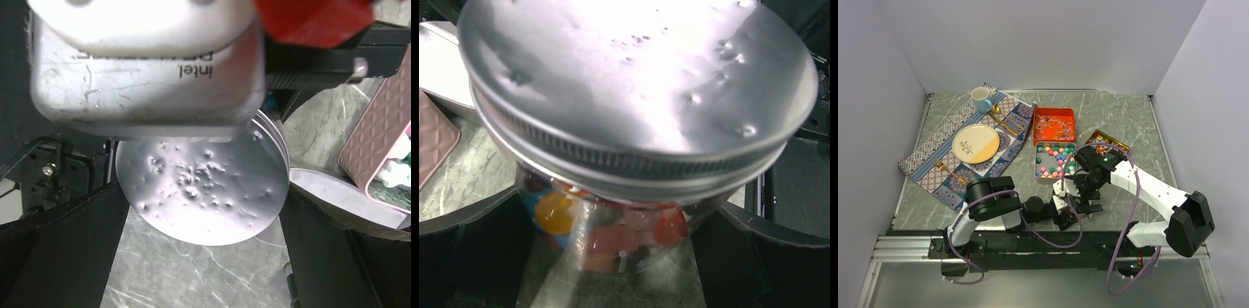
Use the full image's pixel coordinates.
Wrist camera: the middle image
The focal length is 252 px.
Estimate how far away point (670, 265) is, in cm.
13.5
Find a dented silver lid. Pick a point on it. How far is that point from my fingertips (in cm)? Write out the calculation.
Where the fingertips would meet: pixel (613, 185), depth ≈ 14.9 cm
Dented silver lid: pixel (637, 84), depth ≈ 5.9 cm
Forward = object depth - fingertip depth = 5.9 - 14.9 = -9.0 cm
Right of the fingertips ≈ 0.9 cm
Down from the fingertips ≈ -3.4 cm
Straight-line distance = sqrt(forward^2 + right^2 + down^2) = sqrt((-9.0)^2 + 0.9^2 + (-3.4)^2) = 9.7 cm
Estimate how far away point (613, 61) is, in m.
0.06
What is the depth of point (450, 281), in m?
0.07
